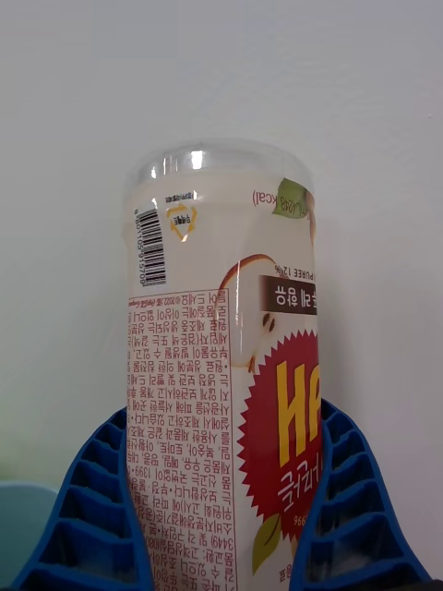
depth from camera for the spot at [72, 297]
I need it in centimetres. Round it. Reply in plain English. Looking through the camera, the spot at [72, 297] is about 28 centimetres away.
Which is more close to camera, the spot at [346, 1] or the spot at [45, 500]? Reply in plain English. For the spot at [346, 1] versus the spot at [45, 500], closer to the camera is the spot at [346, 1].
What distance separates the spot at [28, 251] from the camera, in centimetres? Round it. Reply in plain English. The spot at [28, 251] appears at a camera distance of 28 centimetres.
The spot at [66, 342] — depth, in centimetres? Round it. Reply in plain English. The camera's distance to the spot at [66, 342] comes out to 30 centimetres.
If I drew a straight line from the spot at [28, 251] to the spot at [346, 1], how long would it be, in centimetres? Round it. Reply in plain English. A straight line from the spot at [28, 251] to the spot at [346, 1] would be 27 centimetres long.
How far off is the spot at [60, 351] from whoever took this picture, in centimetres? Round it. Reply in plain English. The spot at [60, 351] sits 31 centimetres from the camera.
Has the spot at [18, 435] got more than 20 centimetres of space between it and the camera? yes
